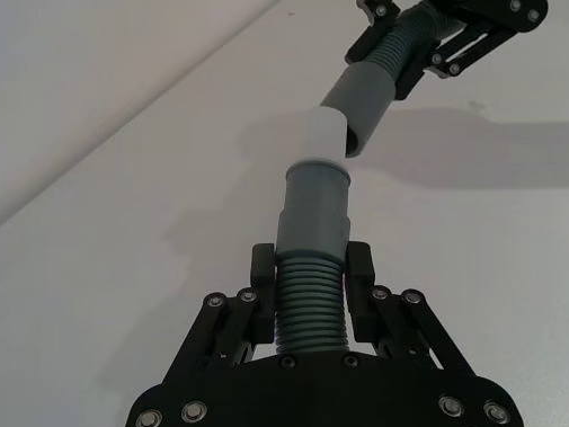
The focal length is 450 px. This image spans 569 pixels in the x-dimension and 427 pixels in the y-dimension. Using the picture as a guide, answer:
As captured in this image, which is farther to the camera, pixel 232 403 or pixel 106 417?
pixel 106 417

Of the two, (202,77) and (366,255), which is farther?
(202,77)

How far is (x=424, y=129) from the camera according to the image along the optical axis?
0.414 m

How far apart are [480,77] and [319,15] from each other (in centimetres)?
24.4

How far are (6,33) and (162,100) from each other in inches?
5.96

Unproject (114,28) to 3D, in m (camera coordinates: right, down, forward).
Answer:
(-0.148, -0.161, 0.385)

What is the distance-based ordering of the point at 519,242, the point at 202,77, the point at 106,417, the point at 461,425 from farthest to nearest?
the point at 202,77 > the point at 519,242 > the point at 106,417 > the point at 461,425

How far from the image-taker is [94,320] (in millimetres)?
265

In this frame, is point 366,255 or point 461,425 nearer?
point 461,425

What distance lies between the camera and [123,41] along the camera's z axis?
0.400 metres

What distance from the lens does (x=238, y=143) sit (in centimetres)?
39.2

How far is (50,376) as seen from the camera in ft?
0.784

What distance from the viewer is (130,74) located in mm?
421

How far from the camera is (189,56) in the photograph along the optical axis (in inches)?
19.47

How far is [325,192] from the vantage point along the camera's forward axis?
6.82 inches

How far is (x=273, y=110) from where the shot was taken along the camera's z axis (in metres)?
0.432

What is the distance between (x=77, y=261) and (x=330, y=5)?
51.3cm

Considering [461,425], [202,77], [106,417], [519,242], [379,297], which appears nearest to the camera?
[461,425]

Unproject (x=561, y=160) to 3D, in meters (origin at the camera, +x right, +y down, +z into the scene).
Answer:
(0.241, -0.046, 0.376)

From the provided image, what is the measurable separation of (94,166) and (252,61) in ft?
0.731

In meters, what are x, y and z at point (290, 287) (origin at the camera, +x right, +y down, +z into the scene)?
(0.002, 0.026, 0.156)

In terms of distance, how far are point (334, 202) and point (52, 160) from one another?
0.295 m

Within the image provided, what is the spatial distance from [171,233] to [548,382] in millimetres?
253
